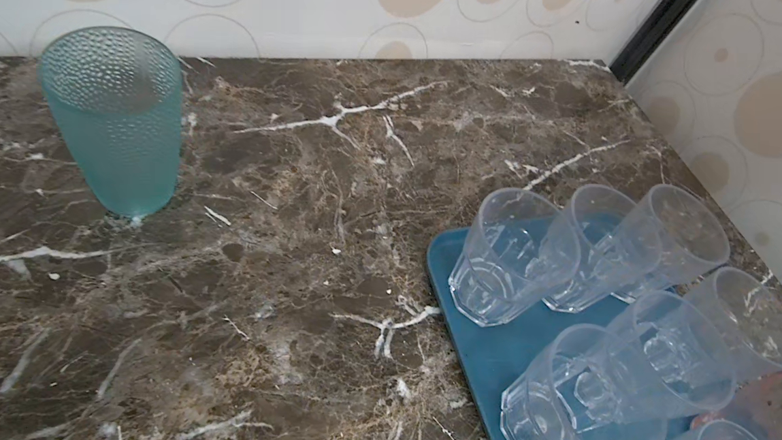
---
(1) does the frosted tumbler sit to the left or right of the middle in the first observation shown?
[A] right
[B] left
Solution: [B] left
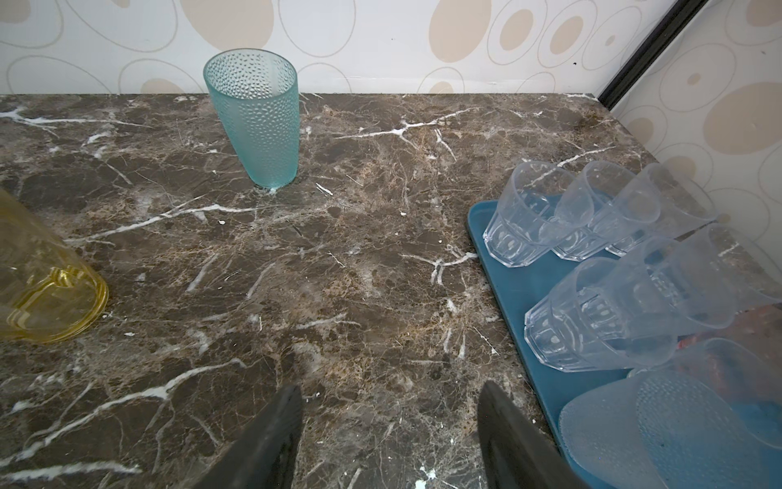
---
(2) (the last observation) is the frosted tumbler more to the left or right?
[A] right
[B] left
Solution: [B] left
